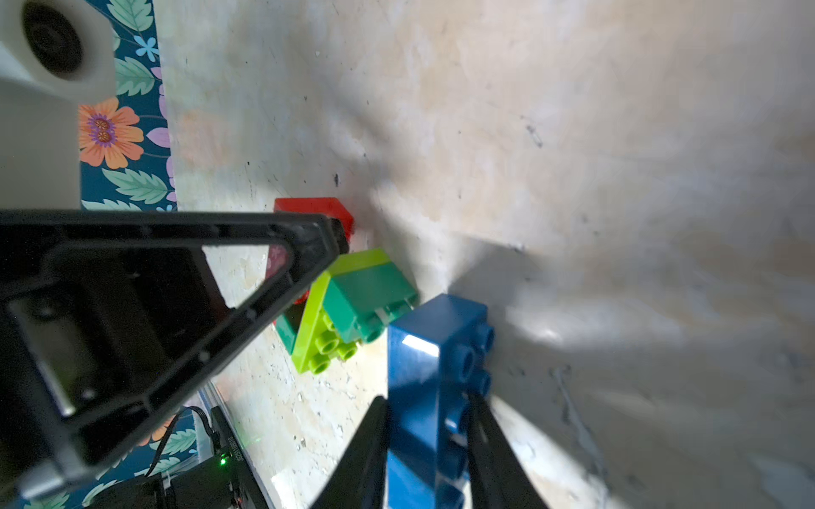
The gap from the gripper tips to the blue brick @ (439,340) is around 1.3 in.
